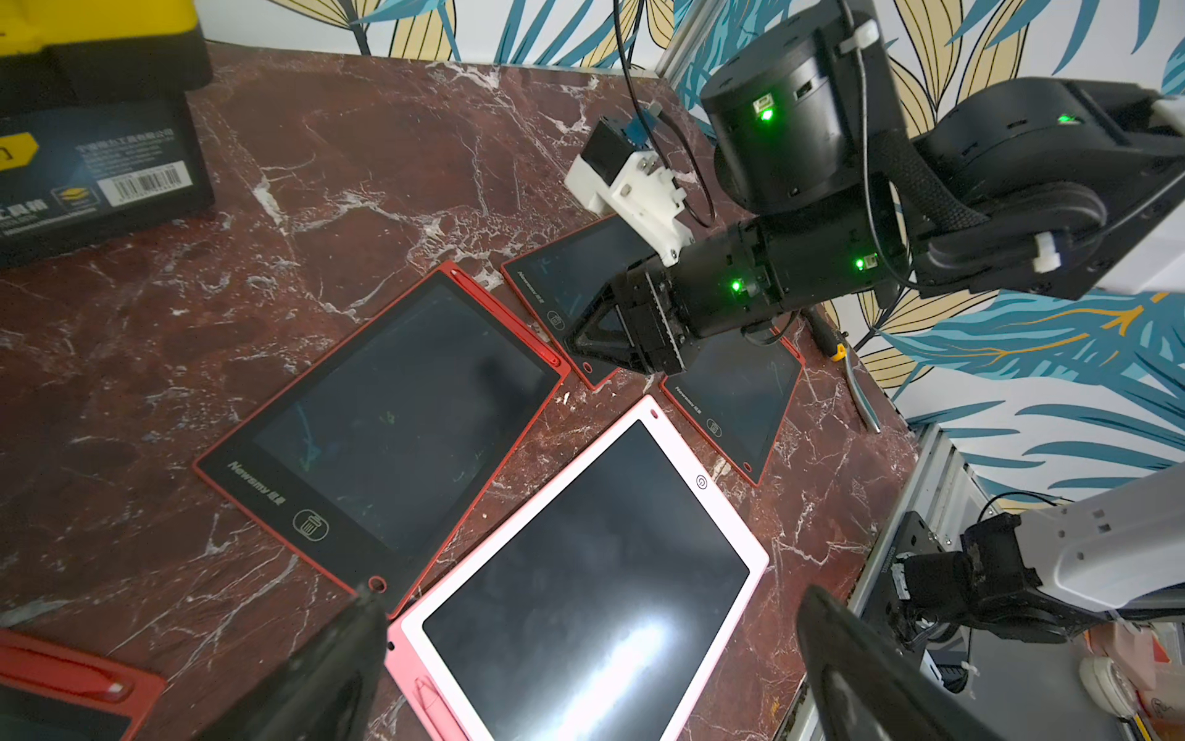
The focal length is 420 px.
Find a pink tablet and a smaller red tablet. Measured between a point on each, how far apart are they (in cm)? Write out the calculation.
Pink tablet: pixel (565, 639), depth ~ 28.9 cm
Smaller red tablet: pixel (364, 461), depth ~ 27.7 cm
Difference across the image ~ 17.9 cm
Depth difference = 28.9 - 27.7 = 1.2 cm
Total distance = sqrt(difference across the image**2 + depth difference**2) = sqrt(17.9**2 + 1.2**2) = 17.9 cm
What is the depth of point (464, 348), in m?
0.345
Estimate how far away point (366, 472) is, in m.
0.275
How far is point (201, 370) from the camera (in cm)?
25.9
